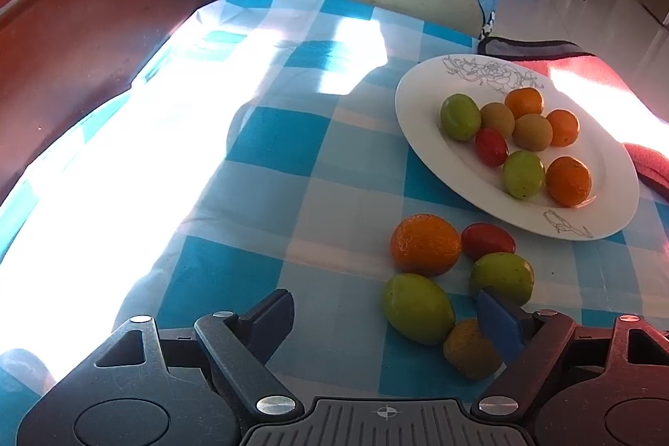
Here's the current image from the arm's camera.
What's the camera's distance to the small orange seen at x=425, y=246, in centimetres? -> Approximately 17.7 centimetres.
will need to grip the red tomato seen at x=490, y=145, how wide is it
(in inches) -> Somewhere near 0.8 inches.
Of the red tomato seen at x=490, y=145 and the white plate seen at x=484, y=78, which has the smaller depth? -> It's the red tomato.
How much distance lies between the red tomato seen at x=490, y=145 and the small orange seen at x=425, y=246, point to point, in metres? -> The distance is about 0.100 metres.
